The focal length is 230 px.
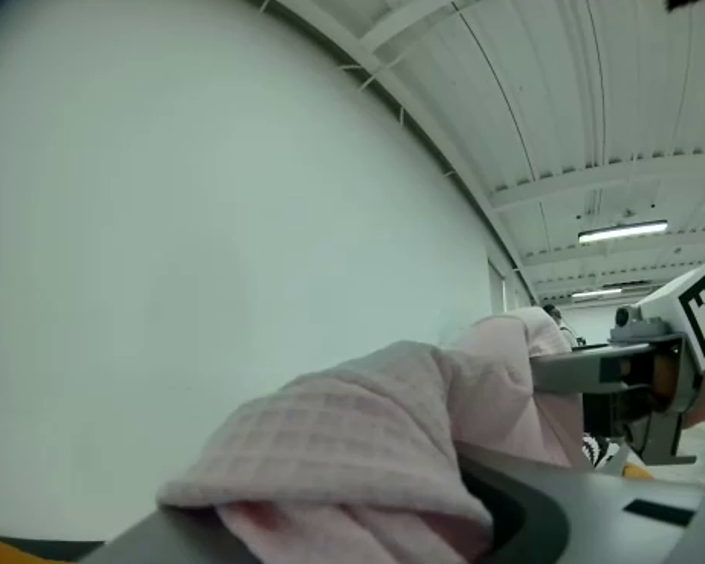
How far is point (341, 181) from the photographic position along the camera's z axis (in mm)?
1015

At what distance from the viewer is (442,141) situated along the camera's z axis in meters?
1.522

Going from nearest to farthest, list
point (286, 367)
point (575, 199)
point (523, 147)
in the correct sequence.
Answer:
point (286, 367), point (523, 147), point (575, 199)

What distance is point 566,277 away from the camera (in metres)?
3.444

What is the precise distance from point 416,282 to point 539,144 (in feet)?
5.556

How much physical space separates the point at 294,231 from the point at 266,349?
39.7 cm

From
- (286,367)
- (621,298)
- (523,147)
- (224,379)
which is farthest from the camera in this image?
(621,298)

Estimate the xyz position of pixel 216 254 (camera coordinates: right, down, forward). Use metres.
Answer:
(-0.375, -0.083, 0.629)

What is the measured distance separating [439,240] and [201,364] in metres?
1.486

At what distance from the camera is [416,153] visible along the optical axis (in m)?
1.580

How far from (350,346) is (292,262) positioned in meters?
0.362

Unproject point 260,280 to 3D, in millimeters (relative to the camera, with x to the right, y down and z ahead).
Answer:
(-272, -9, 696)

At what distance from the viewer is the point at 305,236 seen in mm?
836

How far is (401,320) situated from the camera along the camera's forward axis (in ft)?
3.531

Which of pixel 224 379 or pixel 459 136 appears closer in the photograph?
pixel 224 379

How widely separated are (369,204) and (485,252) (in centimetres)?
182.7

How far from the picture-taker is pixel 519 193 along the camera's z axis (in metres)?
1.917

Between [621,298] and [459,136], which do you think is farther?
[621,298]

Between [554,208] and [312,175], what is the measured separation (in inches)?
109.21

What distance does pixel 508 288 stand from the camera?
3334 mm

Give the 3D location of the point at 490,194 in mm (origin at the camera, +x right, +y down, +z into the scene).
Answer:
(1406, -992, 2156)

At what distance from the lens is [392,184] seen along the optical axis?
4.182 feet

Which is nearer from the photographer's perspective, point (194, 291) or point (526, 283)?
point (194, 291)
